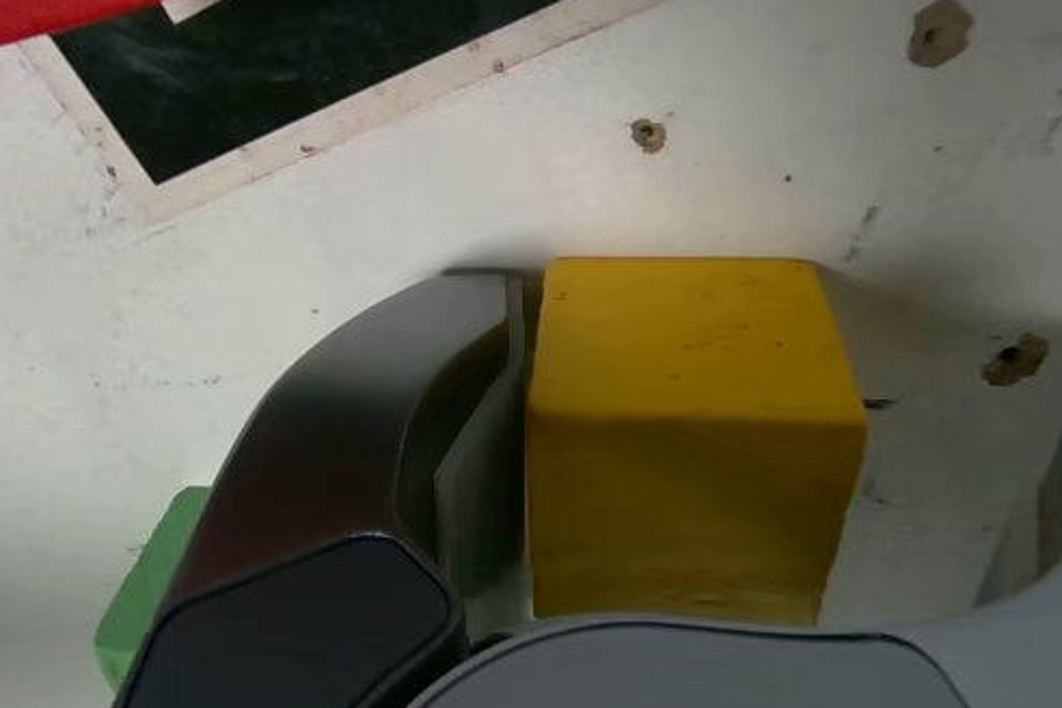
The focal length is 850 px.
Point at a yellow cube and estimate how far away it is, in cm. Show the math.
Location: (698, 428)
Edge pixels: (527, 441), (864, 441)
Apparent size = 864 - 527 = 337 px
Physical size ≈ 3.9 cm
Depth = focal length × physical size / apparent size = 850 × 3.9 / 337 = 9.8 cm
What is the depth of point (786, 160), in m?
0.12
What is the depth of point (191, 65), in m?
0.12
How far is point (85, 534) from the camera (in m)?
0.18
